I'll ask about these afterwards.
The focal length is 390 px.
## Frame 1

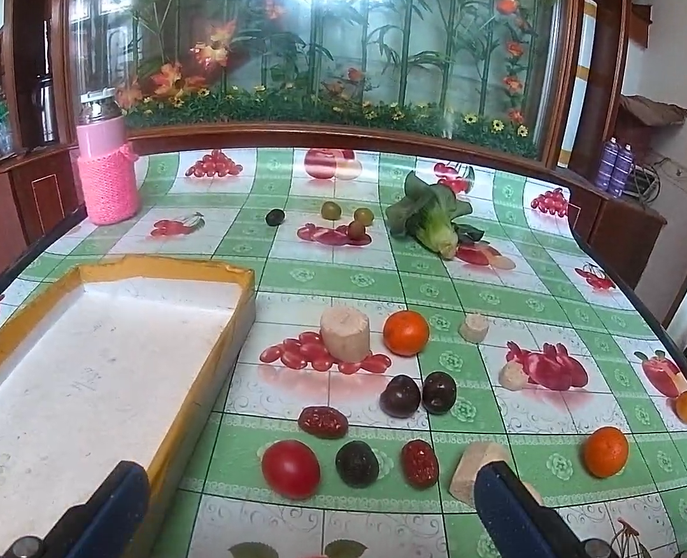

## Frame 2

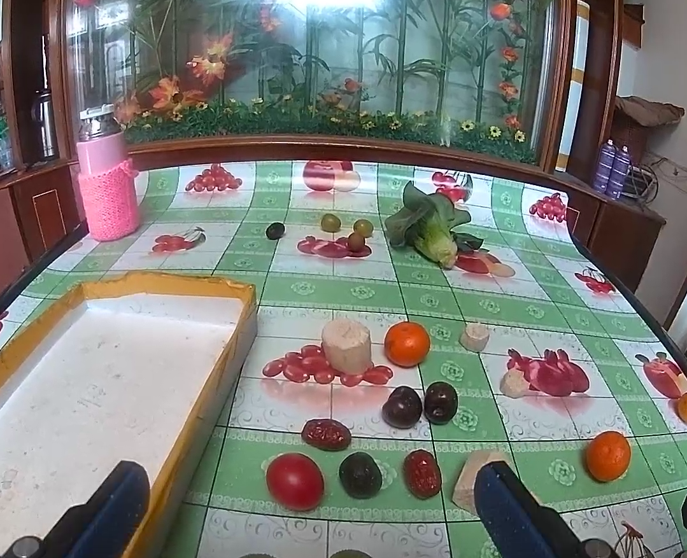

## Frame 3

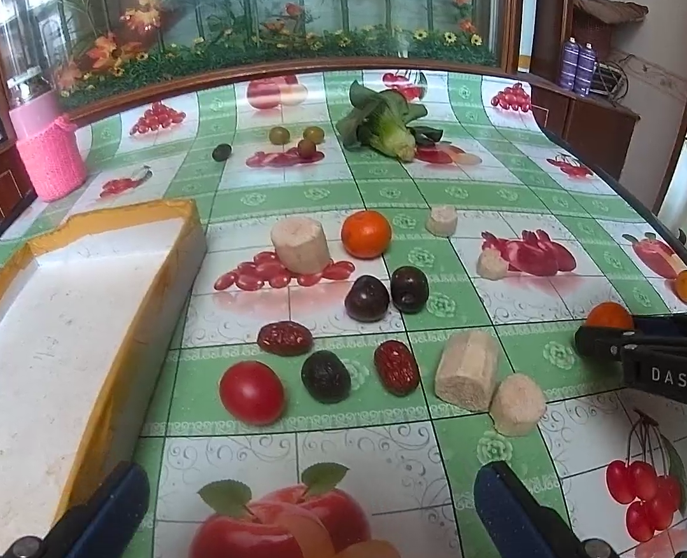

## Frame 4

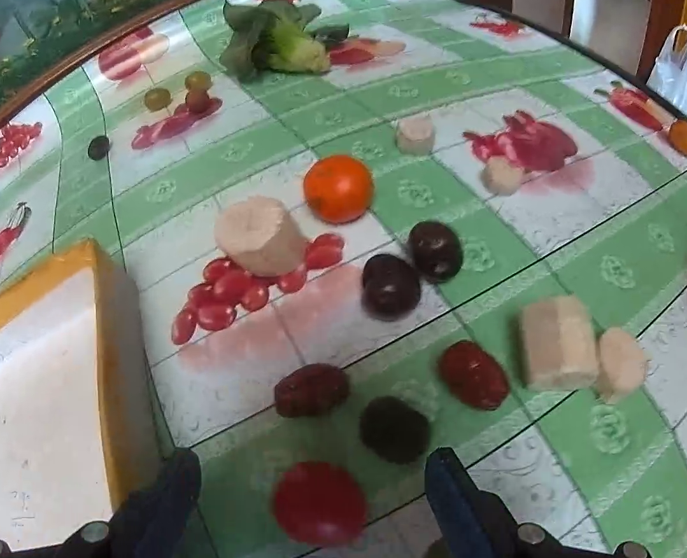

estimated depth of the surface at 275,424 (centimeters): 14.7
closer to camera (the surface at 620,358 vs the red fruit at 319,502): red fruit at 319,502
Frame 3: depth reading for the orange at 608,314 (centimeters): 20.6
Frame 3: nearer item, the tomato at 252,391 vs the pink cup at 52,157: tomato
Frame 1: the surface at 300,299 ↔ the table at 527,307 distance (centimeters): 23.8
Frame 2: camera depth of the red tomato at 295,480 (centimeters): 17.7
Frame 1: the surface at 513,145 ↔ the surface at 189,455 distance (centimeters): 148.4
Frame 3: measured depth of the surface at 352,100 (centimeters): 42.2
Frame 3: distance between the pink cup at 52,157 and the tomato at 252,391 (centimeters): 44.1
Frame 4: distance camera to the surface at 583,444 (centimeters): 12.6
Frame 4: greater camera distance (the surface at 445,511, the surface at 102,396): surface at 102,396
